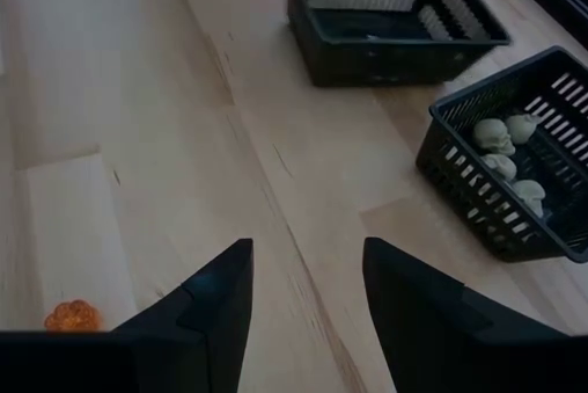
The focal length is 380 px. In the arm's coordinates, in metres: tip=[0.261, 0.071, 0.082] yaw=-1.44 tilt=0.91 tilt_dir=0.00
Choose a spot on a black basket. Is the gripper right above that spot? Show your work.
Black basket: at (578, 155)
Where the gripper would land: (260, 319)
Error right in the picture ≈ 0.244 m
Error up in the picture ≈ 0.128 m
Picture right, in the arm's axes = (cos(yaw), sin(yaw)) = (cos(-1.44), sin(-1.44)) = (0.130, -0.991)
Picture up, in the arm's axes = (-sin(yaw), cos(yaw)) = (0.991, 0.130)
Move = error right * picture right + error up * picture up = 0.244 * (0.130, -0.991) + 0.128 * (0.991, 0.130) = (0.159, -0.225) m
Goal = tip + move = (0.261, 0.071) + (0.159, -0.225) = (0.420, -0.154) m
Distance to move = sqrt(0.159^2 + (-0.225)^2) = 0.276 m
Lined up (within 0.02 m)? 0.276 >= 0.02, so no
